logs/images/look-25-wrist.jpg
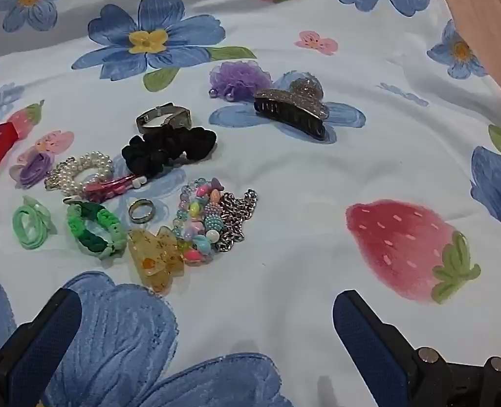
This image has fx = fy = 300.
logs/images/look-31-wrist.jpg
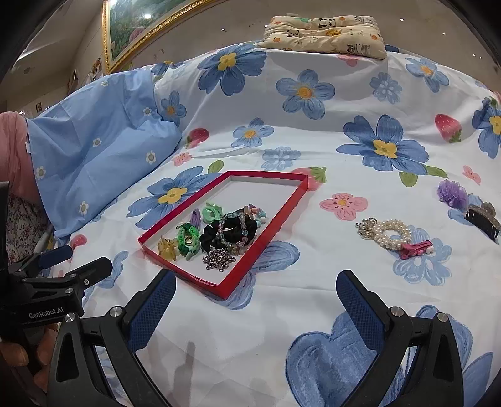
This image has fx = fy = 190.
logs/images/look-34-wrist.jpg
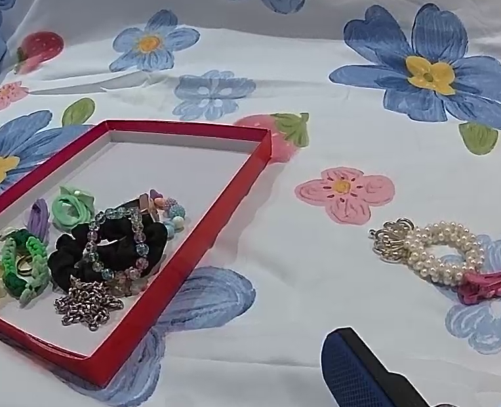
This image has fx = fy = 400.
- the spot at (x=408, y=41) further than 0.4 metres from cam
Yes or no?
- yes
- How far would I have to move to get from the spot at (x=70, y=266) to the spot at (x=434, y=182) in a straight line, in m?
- roughly 0.314 metres
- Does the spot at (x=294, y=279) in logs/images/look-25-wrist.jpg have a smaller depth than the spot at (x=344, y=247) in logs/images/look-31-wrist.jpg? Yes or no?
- yes
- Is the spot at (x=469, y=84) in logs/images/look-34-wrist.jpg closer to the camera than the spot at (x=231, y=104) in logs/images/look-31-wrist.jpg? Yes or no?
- yes
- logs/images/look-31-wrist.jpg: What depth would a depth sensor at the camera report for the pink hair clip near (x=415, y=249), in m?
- roughly 0.187 metres
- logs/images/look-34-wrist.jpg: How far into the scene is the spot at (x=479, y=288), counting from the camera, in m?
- roughly 0.234 metres
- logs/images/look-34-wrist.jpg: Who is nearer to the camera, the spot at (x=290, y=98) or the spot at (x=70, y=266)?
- the spot at (x=70, y=266)
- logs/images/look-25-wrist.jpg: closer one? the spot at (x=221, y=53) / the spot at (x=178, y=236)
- the spot at (x=178, y=236)
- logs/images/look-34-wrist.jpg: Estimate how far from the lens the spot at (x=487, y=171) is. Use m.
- roughly 0.349 metres
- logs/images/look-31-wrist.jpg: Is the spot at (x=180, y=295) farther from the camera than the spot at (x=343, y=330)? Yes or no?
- yes
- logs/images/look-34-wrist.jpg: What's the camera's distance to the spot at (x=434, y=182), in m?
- roughly 0.341 metres
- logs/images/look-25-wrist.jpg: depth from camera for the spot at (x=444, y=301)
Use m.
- roughly 0.181 metres
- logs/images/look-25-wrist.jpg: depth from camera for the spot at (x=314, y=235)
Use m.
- roughly 0.222 metres
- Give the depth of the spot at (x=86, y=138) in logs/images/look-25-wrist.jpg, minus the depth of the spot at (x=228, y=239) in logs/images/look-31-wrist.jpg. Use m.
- 0.045 metres
